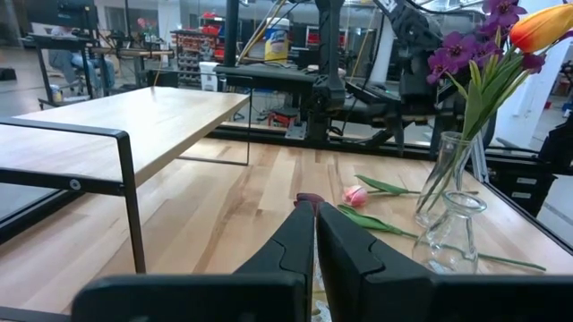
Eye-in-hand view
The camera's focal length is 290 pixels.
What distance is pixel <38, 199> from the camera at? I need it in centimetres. 40.6 cm
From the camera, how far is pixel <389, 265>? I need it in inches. 2.4 in
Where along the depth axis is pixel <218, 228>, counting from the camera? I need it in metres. 0.403 m
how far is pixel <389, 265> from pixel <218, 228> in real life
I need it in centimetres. 36.9 cm
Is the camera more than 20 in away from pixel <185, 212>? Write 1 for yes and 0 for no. 0
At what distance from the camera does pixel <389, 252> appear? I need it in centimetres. 6.7 cm
